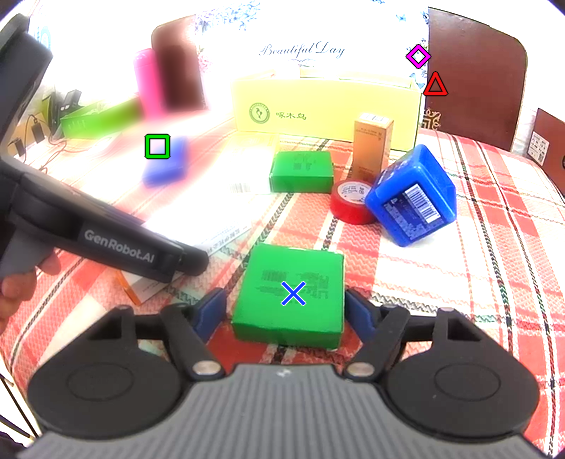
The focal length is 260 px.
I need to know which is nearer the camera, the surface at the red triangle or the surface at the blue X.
The surface at the red triangle and the surface at the blue X differ in depth, and the closer of them is the surface at the blue X.
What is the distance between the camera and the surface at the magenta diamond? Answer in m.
Along the camera's viewing axis, the surface at the magenta diamond is 0.341 m out.
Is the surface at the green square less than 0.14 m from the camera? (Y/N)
N
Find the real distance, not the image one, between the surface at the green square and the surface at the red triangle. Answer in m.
The real-world distance between the surface at the green square and the surface at the red triangle is approximately 0.479 m.
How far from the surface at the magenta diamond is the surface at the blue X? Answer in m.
distance from the surface at the blue X to the surface at the magenta diamond is roughly 0.459 m
